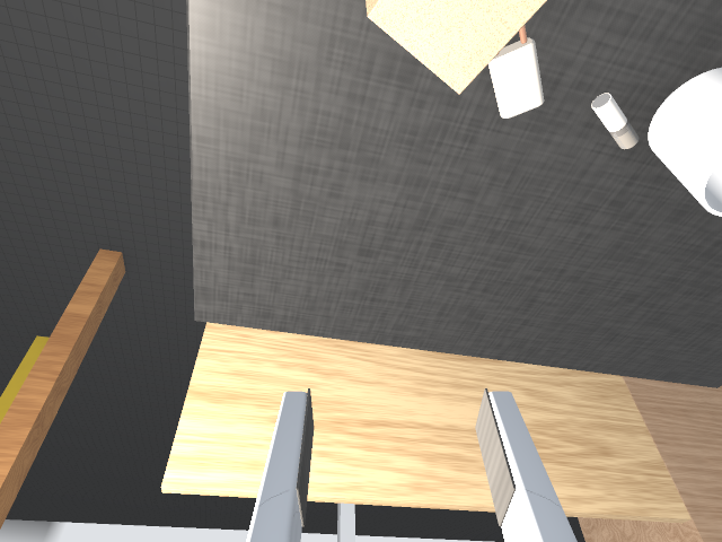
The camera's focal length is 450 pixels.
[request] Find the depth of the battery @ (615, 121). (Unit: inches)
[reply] 13.2
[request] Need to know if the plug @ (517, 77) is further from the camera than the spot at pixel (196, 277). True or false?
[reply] false
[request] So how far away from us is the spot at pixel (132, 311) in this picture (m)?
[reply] 1.783
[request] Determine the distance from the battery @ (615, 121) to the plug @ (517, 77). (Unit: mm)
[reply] 89
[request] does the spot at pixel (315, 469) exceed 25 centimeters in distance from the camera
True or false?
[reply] true
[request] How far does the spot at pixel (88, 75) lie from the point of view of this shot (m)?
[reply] 1.121
